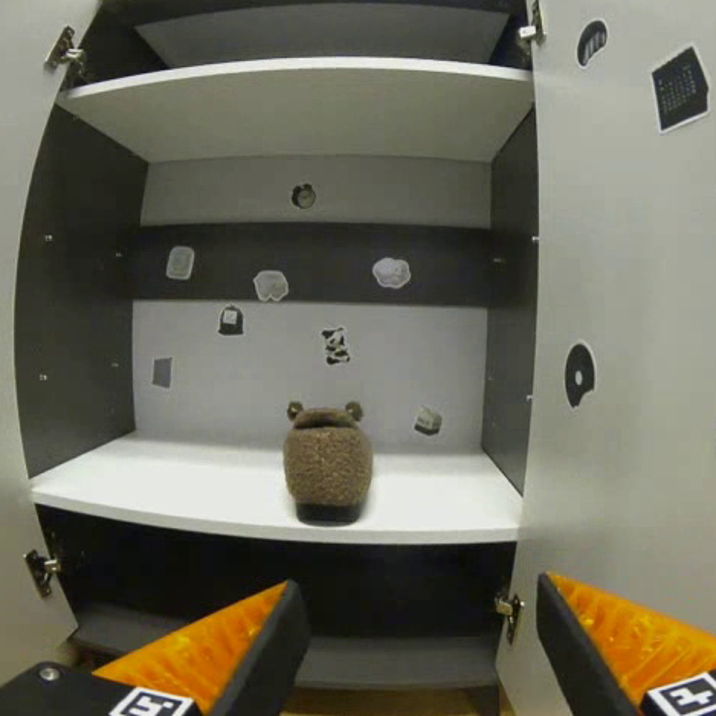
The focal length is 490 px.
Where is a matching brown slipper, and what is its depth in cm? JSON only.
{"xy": [327, 466], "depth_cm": 38.8}
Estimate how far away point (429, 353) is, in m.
0.68
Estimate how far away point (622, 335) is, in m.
0.25
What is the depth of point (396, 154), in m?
0.64
